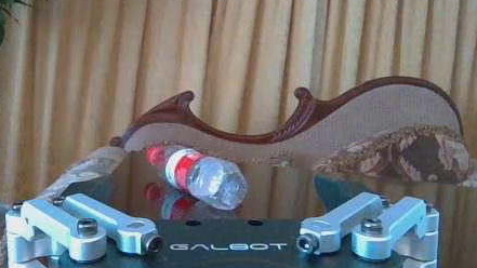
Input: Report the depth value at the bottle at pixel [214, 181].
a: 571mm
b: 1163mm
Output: a
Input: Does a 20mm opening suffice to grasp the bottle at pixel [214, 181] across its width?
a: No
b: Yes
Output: a
